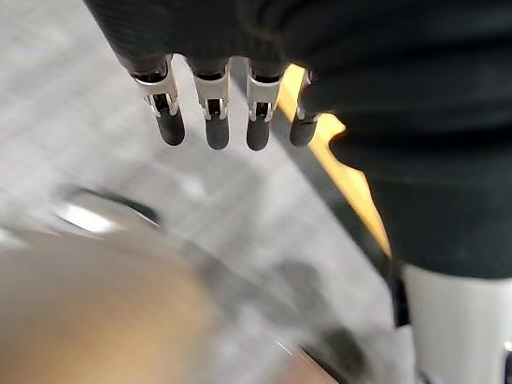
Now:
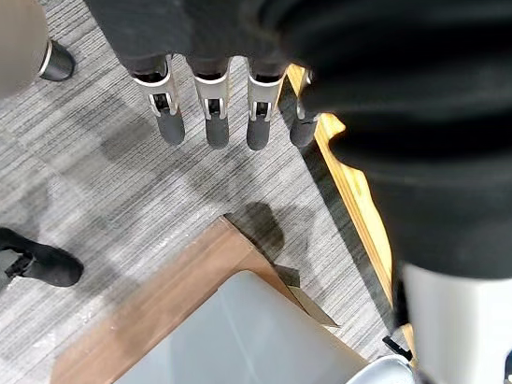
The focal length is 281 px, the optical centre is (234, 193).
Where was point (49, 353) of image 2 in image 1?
out of view
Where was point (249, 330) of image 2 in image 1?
out of view
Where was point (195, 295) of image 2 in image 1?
out of view
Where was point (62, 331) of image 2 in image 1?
out of view
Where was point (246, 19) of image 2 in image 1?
on the gripper
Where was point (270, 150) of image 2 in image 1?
[333, 263]
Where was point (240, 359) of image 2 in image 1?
out of view
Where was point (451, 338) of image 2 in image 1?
on the gripper
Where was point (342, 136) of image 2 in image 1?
on the gripper
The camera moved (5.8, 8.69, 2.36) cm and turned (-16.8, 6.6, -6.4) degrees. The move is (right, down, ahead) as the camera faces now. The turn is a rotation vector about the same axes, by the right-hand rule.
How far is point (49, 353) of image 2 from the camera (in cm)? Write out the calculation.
Same point in image 1: out of view, so can't triangulate
Depth ~ 59.9 cm
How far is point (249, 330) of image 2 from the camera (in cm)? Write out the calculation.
Same point in image 1: out of view, so can't triangulate
Depth ~ 43.4 cm
